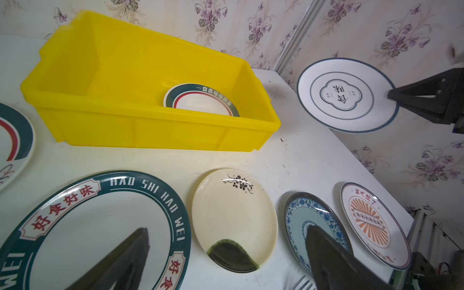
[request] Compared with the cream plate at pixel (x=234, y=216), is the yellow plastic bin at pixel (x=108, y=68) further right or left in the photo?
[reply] left
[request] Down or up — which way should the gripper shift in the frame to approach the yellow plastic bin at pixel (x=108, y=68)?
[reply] up
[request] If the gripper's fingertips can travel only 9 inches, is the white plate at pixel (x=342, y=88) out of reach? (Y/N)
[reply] Y
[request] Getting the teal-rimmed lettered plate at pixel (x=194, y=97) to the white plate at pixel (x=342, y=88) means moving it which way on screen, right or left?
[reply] right
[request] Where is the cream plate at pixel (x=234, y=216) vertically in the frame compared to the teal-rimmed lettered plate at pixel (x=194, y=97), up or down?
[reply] down
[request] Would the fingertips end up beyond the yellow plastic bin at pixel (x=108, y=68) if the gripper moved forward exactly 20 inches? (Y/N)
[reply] Y
